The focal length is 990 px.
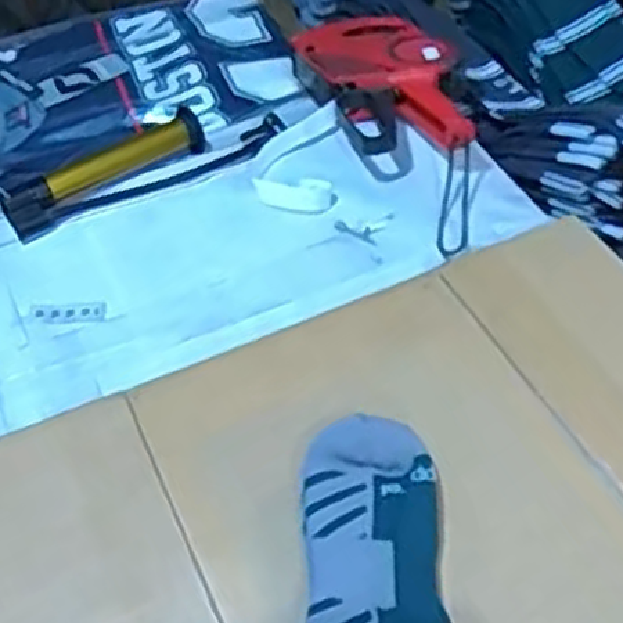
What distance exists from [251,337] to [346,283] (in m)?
0.09

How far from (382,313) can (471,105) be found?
0.969ft

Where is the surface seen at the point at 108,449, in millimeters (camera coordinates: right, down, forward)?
(-141, 94, 684)

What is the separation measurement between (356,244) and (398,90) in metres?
0.17

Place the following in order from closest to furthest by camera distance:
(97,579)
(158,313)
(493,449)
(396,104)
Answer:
(97,579) < (493,449) < (158,313) < (396,104)

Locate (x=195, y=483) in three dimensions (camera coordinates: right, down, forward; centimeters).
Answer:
(-7.8, 11.3, 66.7)

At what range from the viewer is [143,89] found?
98.3 cm

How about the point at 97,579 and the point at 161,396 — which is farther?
the point at 161,396

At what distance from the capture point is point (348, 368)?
72.9 centimetres

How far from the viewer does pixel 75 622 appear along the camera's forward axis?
0.60 meters

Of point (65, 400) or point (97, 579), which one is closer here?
point (97, 579)

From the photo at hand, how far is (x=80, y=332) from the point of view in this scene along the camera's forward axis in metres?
0.76

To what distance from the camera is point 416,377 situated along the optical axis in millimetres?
720

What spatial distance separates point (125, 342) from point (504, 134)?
0.41 metres

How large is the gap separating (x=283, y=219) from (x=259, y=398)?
0.588ft

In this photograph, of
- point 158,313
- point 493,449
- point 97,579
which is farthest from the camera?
point 158,313

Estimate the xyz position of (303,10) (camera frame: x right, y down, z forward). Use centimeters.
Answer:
(-0.8, -33.6, 108.0)

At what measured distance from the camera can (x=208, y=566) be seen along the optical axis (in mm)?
627

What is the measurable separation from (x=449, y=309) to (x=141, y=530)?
0.28m

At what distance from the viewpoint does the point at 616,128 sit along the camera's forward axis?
34.40 inches

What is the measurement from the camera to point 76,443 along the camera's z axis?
68.7 cm

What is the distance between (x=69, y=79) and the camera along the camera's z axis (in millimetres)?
990
